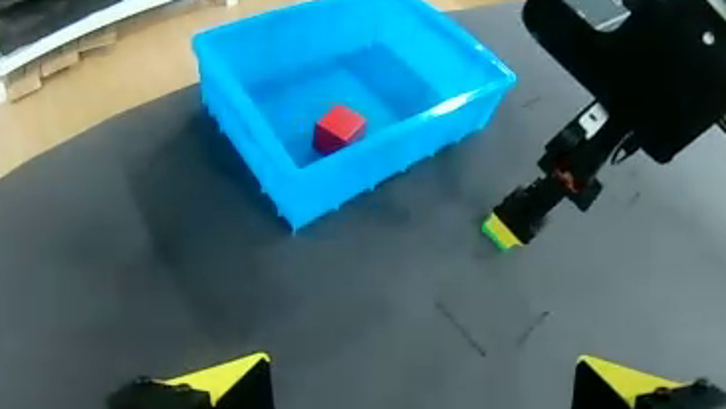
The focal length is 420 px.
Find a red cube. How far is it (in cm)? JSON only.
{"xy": [338, 126], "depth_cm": 31.0}
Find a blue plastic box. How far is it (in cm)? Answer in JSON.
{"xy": [377, 52], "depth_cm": 42.4}
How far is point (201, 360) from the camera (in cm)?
21.6
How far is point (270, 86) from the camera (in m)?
0.350
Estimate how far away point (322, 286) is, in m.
0.270
